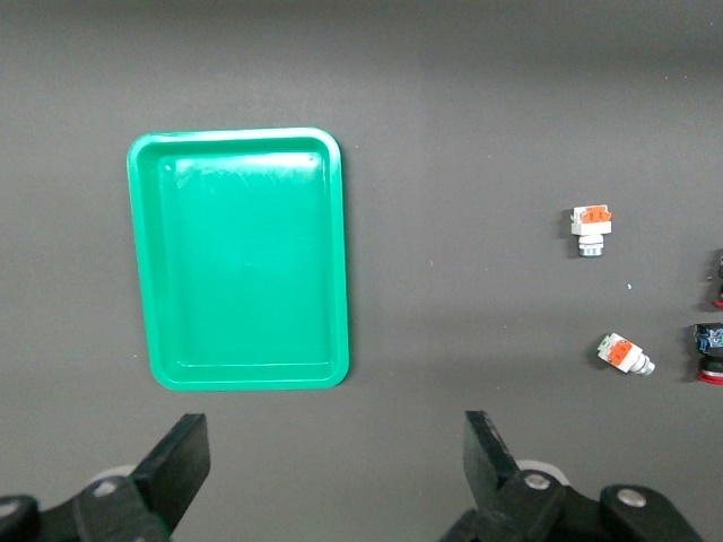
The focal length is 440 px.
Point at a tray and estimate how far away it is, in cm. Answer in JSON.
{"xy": [237, 209], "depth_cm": 56.7}
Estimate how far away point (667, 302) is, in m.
0.574
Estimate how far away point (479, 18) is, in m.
0.523
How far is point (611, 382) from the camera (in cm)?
59.4
